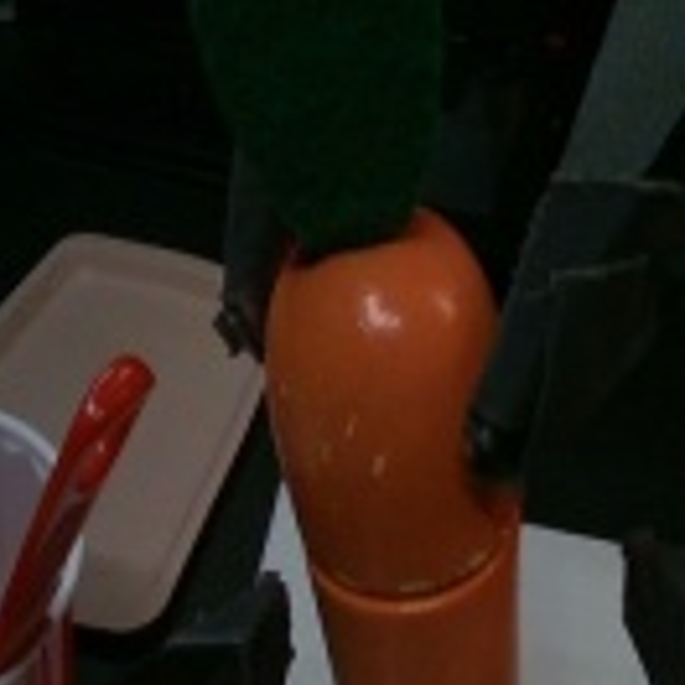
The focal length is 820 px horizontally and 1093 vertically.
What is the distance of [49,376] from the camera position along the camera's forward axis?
1.415ft

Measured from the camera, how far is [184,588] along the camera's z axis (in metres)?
0.354

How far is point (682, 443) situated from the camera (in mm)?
451

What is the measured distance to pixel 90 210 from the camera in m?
0.545

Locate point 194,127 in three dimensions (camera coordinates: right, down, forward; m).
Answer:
(-0.105, -0.115, 0.624)

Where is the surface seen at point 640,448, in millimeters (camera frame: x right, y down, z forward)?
(169, 45, 444)

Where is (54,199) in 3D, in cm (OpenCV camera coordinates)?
(-17.9, -6.5, 54.7)

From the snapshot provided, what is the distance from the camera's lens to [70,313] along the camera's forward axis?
46.8 cm

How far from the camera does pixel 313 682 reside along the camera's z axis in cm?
32.6

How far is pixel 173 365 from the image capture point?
448 mm

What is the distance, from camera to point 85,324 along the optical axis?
1.522 feet

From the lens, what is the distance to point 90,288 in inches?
19.12
